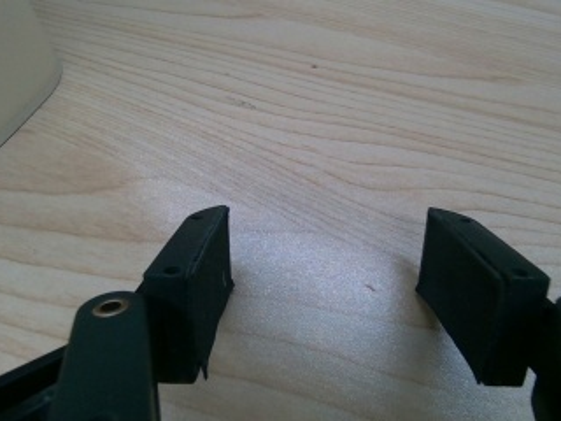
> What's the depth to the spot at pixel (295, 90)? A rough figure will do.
It's roughly 15 cm from the lens.
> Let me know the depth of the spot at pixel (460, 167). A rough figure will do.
It's roughly 13 cm from the lens.
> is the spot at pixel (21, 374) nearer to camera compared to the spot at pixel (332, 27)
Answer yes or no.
yes
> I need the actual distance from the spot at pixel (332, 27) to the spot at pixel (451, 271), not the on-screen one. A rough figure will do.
They're about 13 cm apart.
